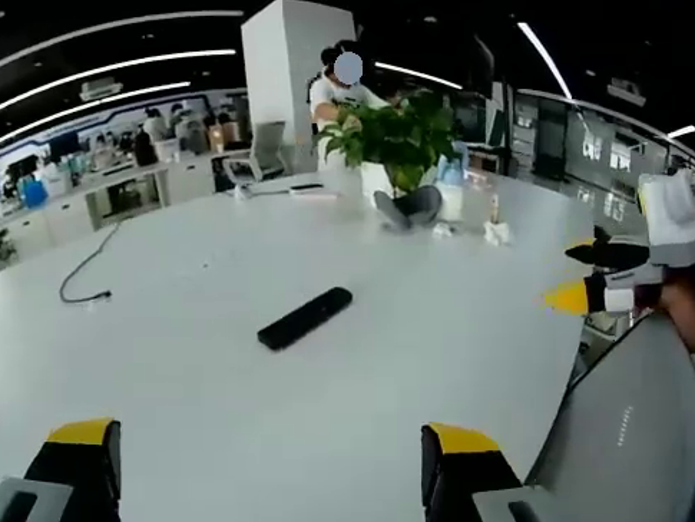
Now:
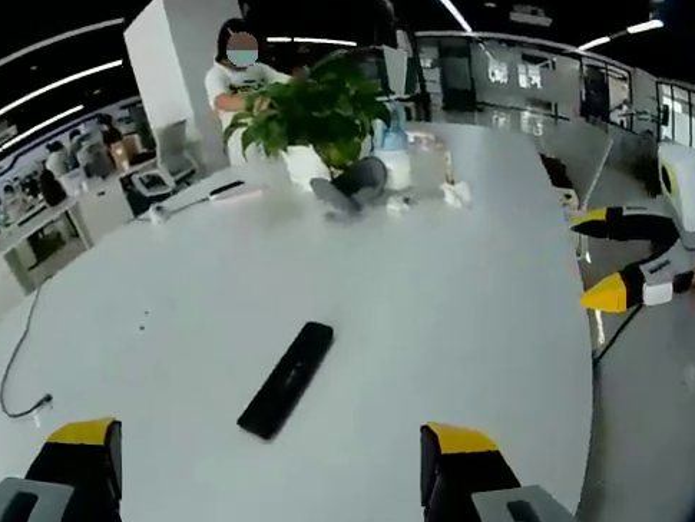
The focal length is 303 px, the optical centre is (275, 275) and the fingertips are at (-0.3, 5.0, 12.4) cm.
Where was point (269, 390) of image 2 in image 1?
[291, 319]
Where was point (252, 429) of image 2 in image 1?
[267, 341]
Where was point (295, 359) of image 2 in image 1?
[321, 305]
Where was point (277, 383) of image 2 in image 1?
[299, 317]
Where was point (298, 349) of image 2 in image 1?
[322, 301]
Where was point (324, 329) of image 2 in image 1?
[346, 293]
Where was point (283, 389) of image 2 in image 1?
[304, 319]
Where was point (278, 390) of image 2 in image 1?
[299, 320]
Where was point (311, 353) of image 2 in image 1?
[331, 306]
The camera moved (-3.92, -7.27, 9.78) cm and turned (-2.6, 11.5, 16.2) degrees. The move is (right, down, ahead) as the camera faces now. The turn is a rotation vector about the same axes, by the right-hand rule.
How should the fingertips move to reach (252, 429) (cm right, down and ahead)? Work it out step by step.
In image 1: (267, 341)
Lens distortion: too large to triangulate
Depth by eye ≈ 26.1 cm
Right of the camera ≈ -2.2 cm
Down from the camera ≈ 14.6 cm
Offset = (right, down, depth) − fingertips = (-2.2, 14.6, 26.1) − (-0.3, 5.0, 12.4) = (-1.9, 9.6, 13.7) cm
Between the fingers? no
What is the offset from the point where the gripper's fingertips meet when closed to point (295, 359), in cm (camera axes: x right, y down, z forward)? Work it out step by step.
In image 1: (321, 305)
Lens distortion: small
With the camera's turn undone = (321, 305) rotated by (2.6, -11.5, -16.2) degrees = (265, 286)
Shift in y = 286 − 359 = -73 px
Pixels from centre = 286 − 275 = 11 px
Depth = (focal length × move down − pixels from centre × move ahead) ÷ shift = (303 × (-7.27) − 11 × 9.78) ÷ (-73) = (-2202.81 − 107.58) ÷ (-73) = -2310.39 ÷ (-73) = 31.6 cm
Right of the camera ≈ 2.2 cm
Down from the camera ≈ 9.0 cm
Offset = (right, down, depth) − fingertips = (2.2, 9.0, 31.6) − (-0.3, 5.0, 12.4) = (2.5, 4.0, 19.2) cm
Between the fingers? no
